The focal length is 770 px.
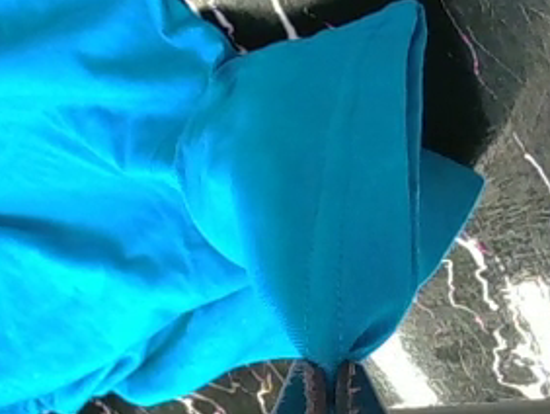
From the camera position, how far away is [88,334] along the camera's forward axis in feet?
1.373

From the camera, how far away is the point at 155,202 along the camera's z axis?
0.361 m

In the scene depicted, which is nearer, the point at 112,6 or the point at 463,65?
the point at 463,65

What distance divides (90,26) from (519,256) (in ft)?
0.649

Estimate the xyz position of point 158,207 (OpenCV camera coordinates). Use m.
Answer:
(-0.053, 0.001, 0.362)

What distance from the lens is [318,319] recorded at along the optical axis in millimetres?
149

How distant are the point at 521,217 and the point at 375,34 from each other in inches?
4.57

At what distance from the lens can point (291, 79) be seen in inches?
9.13

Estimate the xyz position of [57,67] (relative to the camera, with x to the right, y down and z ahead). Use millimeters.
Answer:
(-90, -57, 334)

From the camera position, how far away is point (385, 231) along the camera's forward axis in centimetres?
16.2

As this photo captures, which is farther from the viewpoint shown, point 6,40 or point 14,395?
point 14,395

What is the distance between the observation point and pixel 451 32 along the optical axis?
26.7 cm

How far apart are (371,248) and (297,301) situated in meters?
0.019

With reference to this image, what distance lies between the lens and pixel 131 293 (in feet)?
1.265

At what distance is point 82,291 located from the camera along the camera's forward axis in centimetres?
40.5

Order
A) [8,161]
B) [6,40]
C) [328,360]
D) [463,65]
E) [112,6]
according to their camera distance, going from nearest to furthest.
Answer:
[328,360] < [463,65] < [112,6] < [6,40] < [8,161]

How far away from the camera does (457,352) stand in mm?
365

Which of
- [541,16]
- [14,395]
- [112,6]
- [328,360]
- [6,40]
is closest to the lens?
[328,360]

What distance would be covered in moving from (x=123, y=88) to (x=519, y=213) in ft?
0.550

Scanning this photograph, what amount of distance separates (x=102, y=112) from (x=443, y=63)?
146 millimetres

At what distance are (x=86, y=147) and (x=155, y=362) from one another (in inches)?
5.33

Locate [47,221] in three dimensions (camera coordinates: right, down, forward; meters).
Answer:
(-0.116, 0.008, 0.403)

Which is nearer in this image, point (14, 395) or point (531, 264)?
point (531, 264)
